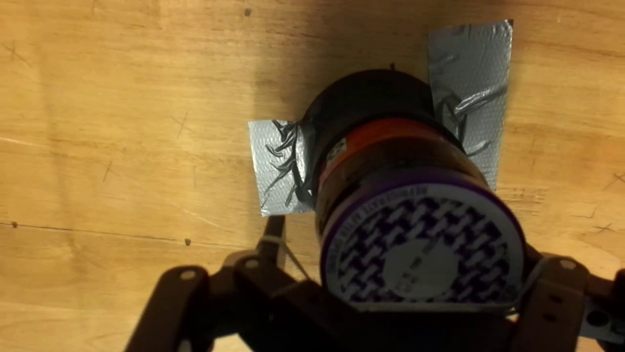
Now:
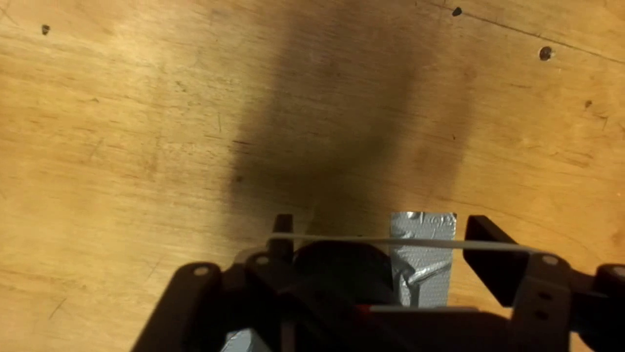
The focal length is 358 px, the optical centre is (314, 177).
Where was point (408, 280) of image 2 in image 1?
[453, 111]
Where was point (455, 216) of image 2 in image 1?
[511, 24]
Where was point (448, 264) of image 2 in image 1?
[503, 87]
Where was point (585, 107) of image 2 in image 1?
out of view
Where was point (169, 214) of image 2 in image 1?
[183, 64]
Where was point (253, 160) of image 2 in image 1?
out of view
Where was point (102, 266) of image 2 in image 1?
[135, 127]
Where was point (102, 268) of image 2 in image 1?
[135, 128]
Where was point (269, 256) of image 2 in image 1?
on the gripper
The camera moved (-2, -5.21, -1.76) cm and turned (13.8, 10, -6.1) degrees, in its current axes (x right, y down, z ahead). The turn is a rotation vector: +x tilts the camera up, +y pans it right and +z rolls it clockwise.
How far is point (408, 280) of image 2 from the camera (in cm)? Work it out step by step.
Same point in image 1: (453, 111)
Lens distortion: small
Without the rotation = (453, 111) rotated by (-13.8, -10, 6.1) degrees = (385, 210)
Parallax in y = 210 - 280 = -70 px
Pixels from centre = 210 - 177 = 33 px
Depth = (focal length * move down - pixels from centre * move ahead) / parallax = (358 * (-5.21) - 33 * (-1.76)) / (-70) = (-1865.18 - (-58.08)) / (-70) = -1807.1 / (-70) = 25.8 cm
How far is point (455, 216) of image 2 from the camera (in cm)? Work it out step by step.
Same point in image 1: (511, 24)
Lens distortion: small
Without the rotation = (511, 24) rotated by (-13.8, -10, 6.1) degrees = (436, 141)
Parallax in y = 141 - 216 = -75 px
Pixels from centre = 141 - 177 = -36 px
Depth = (focal length * move down - pixels from centre * move ahead) / parallax = (358 * (-5.21) - (-36) * (-1.76)) / (-75) = (-1865.18 - 63.36) / (-75) = -1928.54 / (-75) = 25.7 cm
